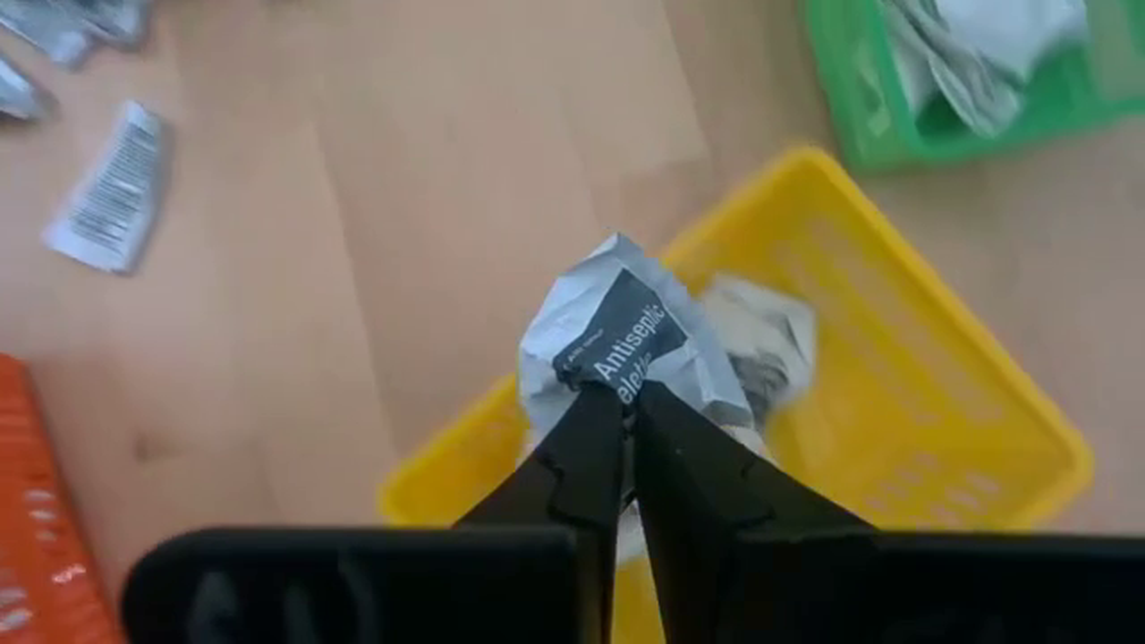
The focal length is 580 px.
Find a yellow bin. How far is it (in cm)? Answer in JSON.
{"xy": [924, 435], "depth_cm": 18.7}
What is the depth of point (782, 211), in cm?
17.3
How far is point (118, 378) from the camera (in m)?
0.211
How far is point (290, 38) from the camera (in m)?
0.223
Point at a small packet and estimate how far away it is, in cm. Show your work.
Pixel: (97, 233)
Edges: (81, 262), (161, 135)
Size in the image = √((161 - 81)² + (262 - 135)²) = 150 px
Physical size ≈ 5.6 cm
Distance = focal length × physical size / size in the image = 580 × 5.6 / 150 = 21.7 cm
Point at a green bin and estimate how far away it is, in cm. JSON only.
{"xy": [1086, 86], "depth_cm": 20.4}
